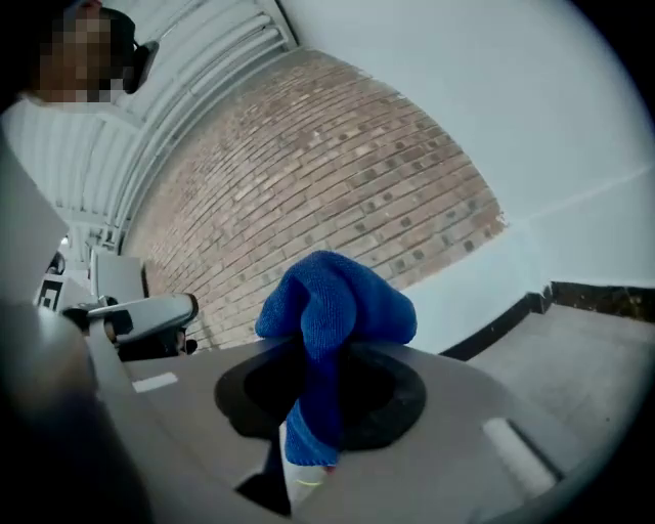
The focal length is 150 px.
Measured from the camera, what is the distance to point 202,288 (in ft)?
2.476

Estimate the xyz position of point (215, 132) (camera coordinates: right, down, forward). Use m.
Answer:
(-0.843, -0.950, 0.841)

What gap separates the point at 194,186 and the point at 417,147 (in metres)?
1.332

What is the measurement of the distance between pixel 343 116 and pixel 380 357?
89.7 centimetres

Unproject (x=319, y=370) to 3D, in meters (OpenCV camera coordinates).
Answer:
(-0.004, 0.073, 0.084)

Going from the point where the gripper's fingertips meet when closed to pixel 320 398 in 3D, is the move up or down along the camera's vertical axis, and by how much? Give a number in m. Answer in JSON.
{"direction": "down", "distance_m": 0.043}

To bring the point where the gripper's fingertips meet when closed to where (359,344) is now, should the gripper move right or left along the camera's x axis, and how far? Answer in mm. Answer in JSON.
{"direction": "right", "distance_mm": 27}

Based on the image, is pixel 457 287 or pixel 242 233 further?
pixel 242 233

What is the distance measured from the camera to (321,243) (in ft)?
1.908

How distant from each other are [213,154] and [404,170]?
1.181m

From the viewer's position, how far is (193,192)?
83.4cm

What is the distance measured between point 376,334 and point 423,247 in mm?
505

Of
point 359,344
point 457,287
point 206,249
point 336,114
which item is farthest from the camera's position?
point 206,249

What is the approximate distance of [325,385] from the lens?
0.274ft

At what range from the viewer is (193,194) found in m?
0.832

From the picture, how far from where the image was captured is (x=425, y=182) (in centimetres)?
49.1

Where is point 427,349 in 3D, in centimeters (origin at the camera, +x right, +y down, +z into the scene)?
(33.7, 30.9, 41.2)

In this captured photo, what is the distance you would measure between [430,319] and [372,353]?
1.679 feet

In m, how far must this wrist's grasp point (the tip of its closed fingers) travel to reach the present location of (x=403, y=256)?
0.487

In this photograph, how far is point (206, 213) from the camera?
77.5cm

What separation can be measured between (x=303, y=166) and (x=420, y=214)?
518 millimetres

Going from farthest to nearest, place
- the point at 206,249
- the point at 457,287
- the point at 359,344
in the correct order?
the point at 206,249 > the point at 457,287 > the point at 359,344

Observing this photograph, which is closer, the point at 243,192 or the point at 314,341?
the point at 314,341

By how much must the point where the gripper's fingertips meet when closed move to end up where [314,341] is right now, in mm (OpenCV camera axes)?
(1, -2, -20)

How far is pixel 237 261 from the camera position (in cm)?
68.5

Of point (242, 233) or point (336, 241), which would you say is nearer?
point (336, 241)

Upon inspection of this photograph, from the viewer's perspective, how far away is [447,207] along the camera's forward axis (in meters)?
0.466
